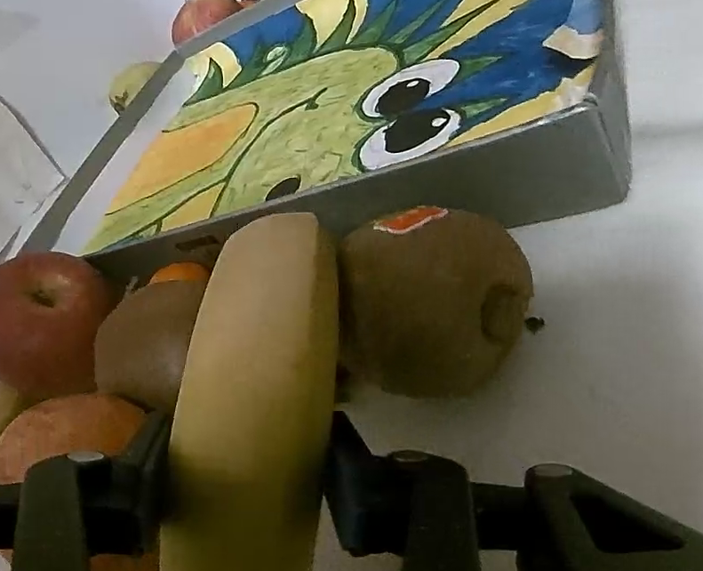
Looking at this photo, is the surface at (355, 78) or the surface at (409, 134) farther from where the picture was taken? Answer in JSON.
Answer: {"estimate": "surface at (355, 78)"}
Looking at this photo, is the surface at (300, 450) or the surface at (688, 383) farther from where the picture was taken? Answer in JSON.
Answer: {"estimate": "surface at (688, 383)"}
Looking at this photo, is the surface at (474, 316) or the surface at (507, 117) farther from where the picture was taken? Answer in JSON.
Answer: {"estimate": "surface at (507, 117)"}
